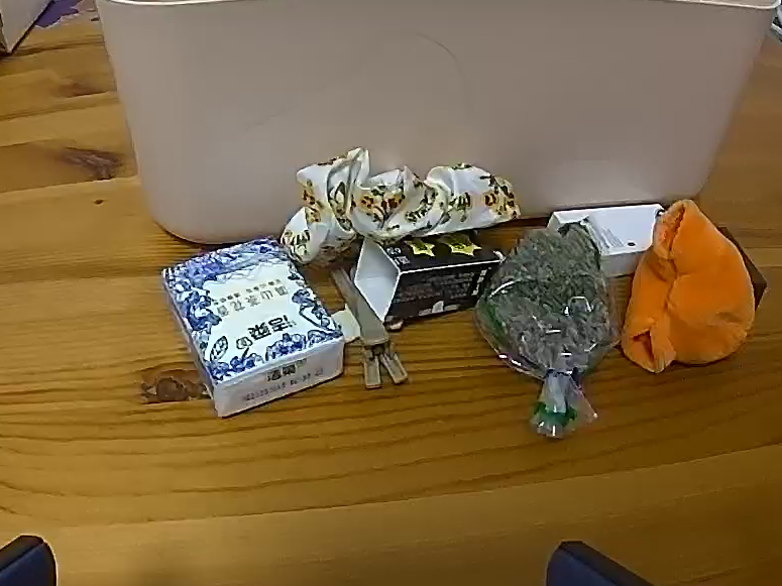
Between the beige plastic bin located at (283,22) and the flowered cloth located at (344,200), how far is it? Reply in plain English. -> They're about 6.5cm apart.
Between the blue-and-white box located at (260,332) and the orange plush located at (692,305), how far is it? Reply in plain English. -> They're about 15.7cm apart.
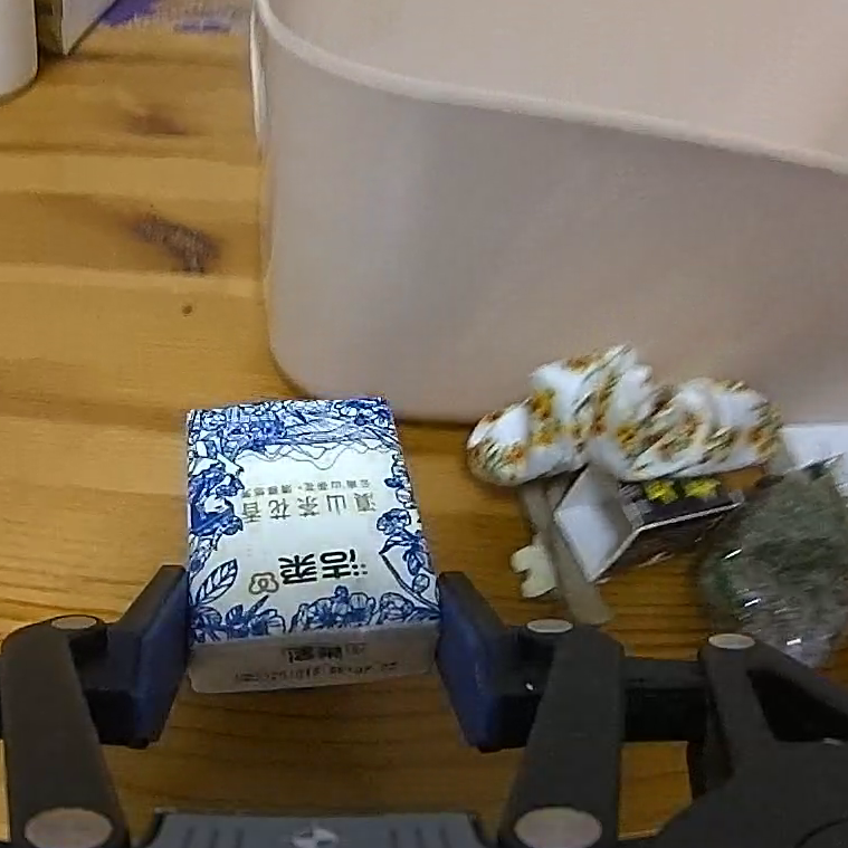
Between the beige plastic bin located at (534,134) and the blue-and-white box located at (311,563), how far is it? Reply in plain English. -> They're about 9.9cm apart.
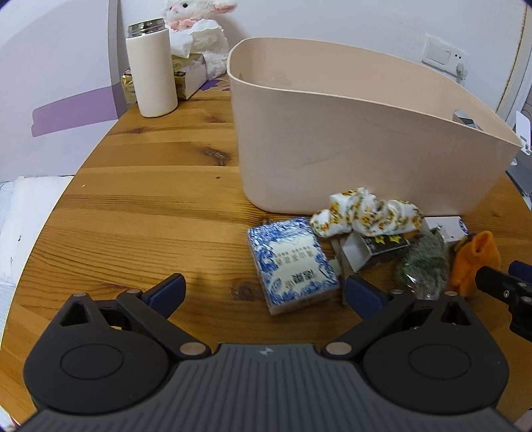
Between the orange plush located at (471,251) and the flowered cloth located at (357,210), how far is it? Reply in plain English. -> They're about 11.7cm apart.
